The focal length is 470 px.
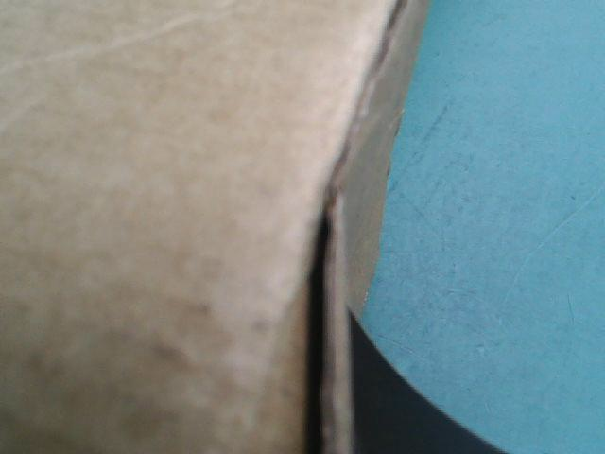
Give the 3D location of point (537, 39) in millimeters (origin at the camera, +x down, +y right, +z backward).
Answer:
(-92, 131, -261)

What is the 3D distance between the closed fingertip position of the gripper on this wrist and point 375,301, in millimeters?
103

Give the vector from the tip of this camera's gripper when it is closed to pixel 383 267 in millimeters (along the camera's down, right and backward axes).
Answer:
(-2, 38, -101)

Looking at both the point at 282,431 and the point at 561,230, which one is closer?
the point at 282,431

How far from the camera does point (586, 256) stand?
0.711 feet

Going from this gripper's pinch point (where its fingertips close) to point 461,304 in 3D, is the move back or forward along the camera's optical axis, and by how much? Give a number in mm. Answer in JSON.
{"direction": "forward", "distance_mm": 92}

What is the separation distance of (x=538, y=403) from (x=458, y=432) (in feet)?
0.532

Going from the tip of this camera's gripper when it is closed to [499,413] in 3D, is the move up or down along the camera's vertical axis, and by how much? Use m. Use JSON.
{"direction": "down", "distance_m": 0.055}

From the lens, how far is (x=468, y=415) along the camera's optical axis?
0.198 metres

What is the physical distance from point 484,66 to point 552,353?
15.0 centimetres

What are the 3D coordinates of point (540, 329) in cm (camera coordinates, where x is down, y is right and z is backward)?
(5.5, 10.5, -20.8)

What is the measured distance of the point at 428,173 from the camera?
23.8 centimetres

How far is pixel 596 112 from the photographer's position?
242 mm

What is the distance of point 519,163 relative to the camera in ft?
0.774

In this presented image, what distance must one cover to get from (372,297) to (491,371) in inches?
2.29

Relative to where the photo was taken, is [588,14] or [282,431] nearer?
[282,431]

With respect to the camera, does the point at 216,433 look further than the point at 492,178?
No

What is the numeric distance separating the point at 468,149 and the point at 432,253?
59 millimetres

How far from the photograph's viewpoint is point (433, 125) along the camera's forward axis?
0.247 metres

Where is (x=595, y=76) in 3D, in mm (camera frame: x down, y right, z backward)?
(-68, 155, -250)

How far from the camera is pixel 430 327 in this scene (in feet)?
0.695

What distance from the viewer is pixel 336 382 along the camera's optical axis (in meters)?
0.078

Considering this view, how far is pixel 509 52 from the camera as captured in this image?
10.22 inches

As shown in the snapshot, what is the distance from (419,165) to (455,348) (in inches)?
3.53
